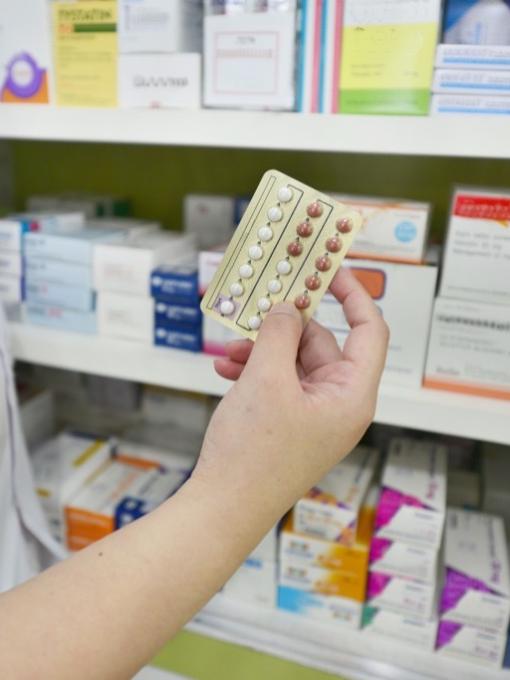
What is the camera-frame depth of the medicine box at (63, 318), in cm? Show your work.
Edge pixels: (21, 313), (96, 323)
True size across the view ≈ 11.7 cm
Size in the image = √((96 - 21)² + (323 - 313)²) = 76 px
Focal length ≈ 660 px
Distance = focal length · true size / size in the image = 660 · 11.7 / 76 = 101.6 cm
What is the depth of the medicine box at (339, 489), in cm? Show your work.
Edge pixels: (358, 446), (329, 541)
True size across the view ≈ 13.7 cm
Size in the image = √((358 - 329)² + (541 - 446)²) = 99 px
Distance = focal length · true size / size in the image = 660 · 13.7 / 99 = 91.3 cm
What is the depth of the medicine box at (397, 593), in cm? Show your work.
Edge pixels: (366, 587), (436, 605)
True size across the view ≈ 9.7 cm
Size in the image = √((436 - 366)² + (605 - 587)²) = 72 px
Distance = focal length · true size / size in the image = 660 · 9.7 / 72 = 88.9 cm
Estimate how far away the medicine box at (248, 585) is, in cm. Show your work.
Edge pixels: (220, 593), (276, 593)
True size across the view ≈ 8.4 cm
Size in the image = 276 - 220 = 56 px
Distance = focal length · true size / size in the image = 660 · 8.4 / 56 = 99.0 cm
